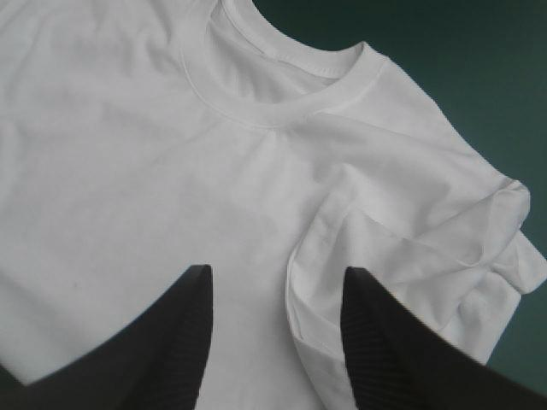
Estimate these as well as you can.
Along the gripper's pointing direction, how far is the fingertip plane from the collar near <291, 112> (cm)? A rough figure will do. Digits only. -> 24
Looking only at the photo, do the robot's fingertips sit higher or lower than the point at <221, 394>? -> higher
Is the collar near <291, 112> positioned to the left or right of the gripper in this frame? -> right
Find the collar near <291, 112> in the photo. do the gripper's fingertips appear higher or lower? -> lower
